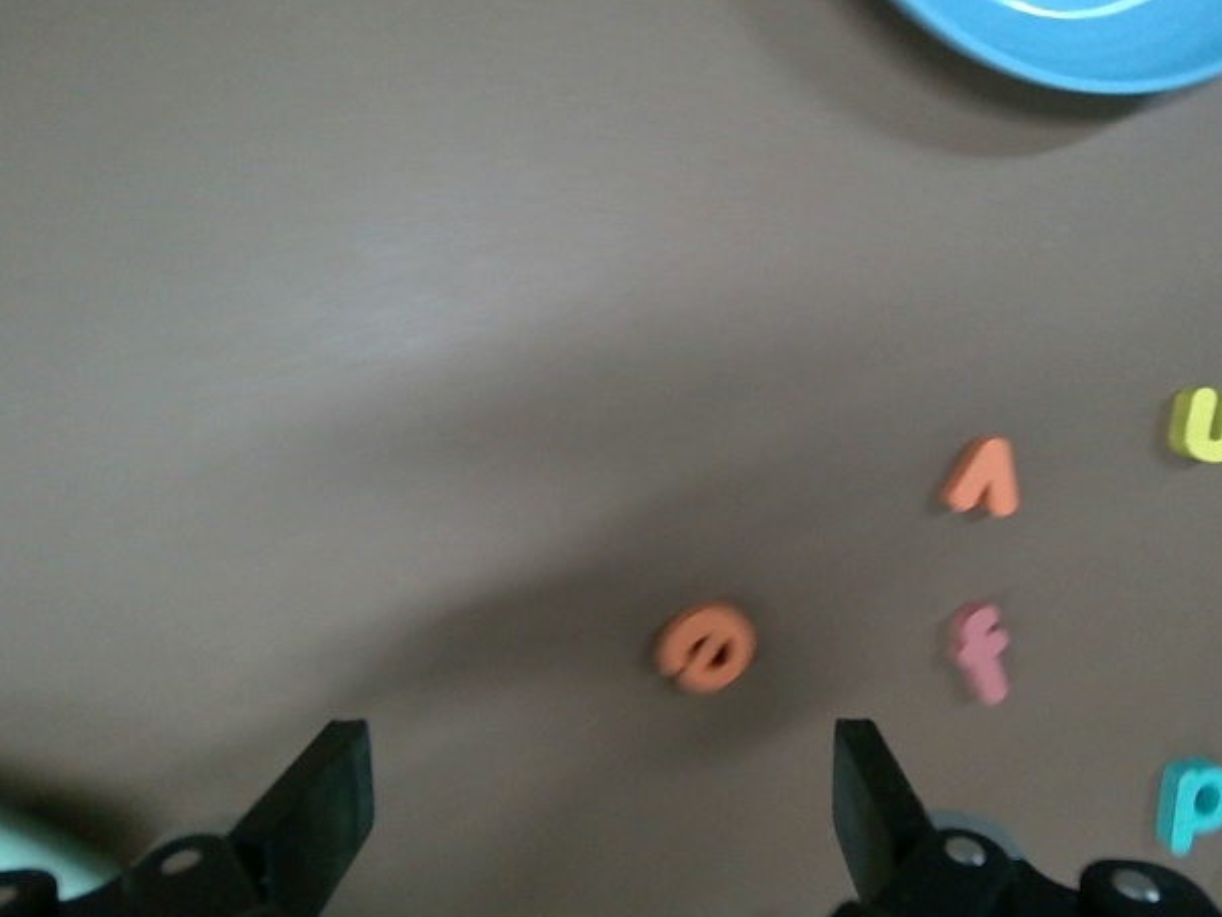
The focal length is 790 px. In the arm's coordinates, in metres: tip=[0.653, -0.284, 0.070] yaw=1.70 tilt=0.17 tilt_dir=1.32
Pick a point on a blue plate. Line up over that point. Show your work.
Blue plate: at (1073, 17)
Going straight down, the gripper lands at: (580, 607)
Offset right in the picture ≈ 0.160 m
Offset up in the picture ≈ 0.177 m
Picture right, in the arm's axes = (cos(yaw), sin(yaw)) = (cos(1.70), sin(1.70)) = (-0.129, 0.992)
Picture up, in the arm's axes = (-sin(yaw), cos(yaw)) = (-0.992, -0.129)
Move = offset right × picture right + offset up × picture up = 0.160 × (-0.129, 0.992) + 0.177 × (-0.992, -0.129) = (-0.196, 0.136) m
Goal = tip + move = (0.653, -0.284) + (-0.196, 0.136) = (0.457, -0.148) m
Distance to move = √((-0.196)² + 0.136²) = 0.239 m
Lined up to begin with (within 0.02 m)? 0.239 ≥ 0.02, so no
